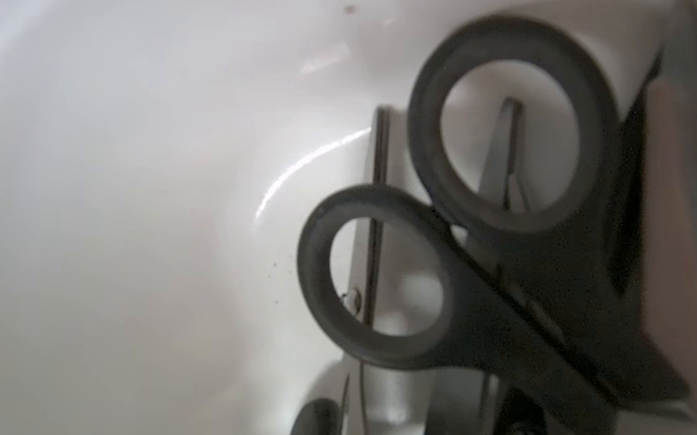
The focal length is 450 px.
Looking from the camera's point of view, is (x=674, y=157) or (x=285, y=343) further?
(x=285, y=343)

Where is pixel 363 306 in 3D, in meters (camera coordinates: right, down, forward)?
(0.004, 0.019, 0.102)

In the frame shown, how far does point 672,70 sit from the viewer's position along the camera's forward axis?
0.069 metres

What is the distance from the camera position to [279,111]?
0.338 ft

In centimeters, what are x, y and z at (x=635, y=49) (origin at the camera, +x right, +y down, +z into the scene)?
(4.9, -2.6, 7.9)

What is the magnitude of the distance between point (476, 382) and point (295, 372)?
0.053 meters

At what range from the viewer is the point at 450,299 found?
2.97 inches

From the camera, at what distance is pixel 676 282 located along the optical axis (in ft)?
0.222

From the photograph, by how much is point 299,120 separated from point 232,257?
0.121 ft

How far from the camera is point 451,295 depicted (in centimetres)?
7.5

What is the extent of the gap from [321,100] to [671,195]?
2.62 inches

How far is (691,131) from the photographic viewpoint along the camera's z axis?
0.067m

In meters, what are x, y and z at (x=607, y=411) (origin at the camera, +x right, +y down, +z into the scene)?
(0.040, 0.028, 0.066)

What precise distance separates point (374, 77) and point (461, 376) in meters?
0.058

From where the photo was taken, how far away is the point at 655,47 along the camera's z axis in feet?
0.254

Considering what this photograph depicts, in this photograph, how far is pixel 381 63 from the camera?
0.094 meters

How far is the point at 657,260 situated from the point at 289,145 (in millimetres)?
74

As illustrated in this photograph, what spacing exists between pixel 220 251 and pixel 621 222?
0.288 ft

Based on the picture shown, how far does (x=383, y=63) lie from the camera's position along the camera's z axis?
94mm
